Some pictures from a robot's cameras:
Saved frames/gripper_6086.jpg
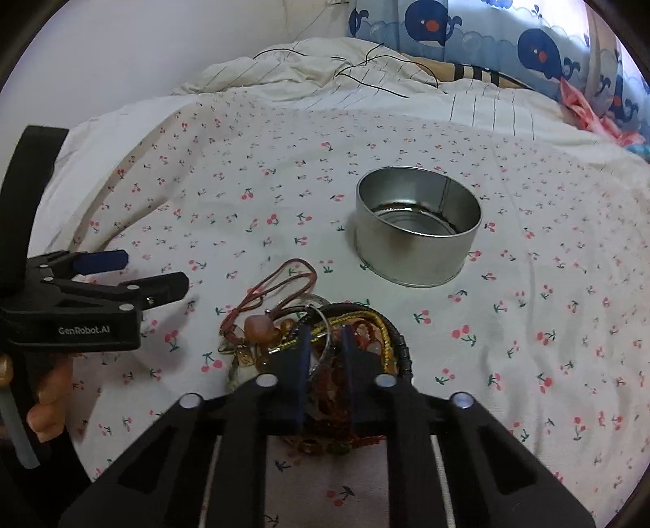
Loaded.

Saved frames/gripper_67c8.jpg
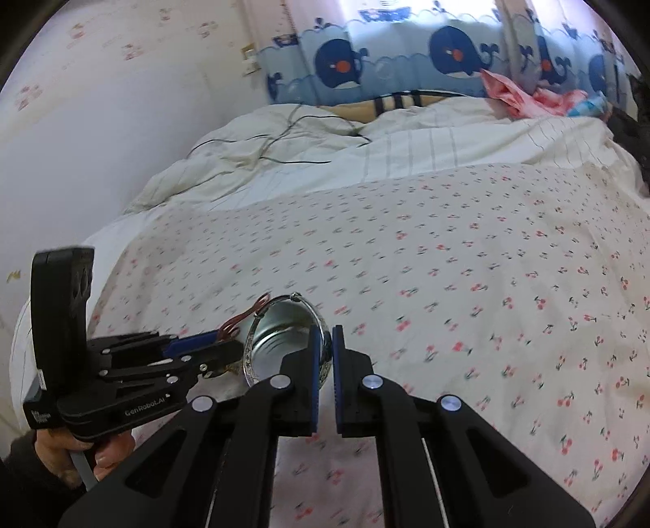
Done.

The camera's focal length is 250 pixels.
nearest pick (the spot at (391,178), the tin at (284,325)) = tin at (284,325)
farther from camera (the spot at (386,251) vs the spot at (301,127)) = spot at (301,127)
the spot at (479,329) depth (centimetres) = 19.8
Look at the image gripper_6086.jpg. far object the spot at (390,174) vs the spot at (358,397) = spot at (390,174)
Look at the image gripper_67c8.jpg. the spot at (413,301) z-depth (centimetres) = 25.6
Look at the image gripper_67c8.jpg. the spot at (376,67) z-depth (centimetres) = 71.6
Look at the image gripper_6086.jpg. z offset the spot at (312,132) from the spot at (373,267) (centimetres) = 19.2
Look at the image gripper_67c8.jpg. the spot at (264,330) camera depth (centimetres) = 16.3
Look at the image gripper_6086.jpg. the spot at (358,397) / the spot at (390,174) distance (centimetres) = 19.0
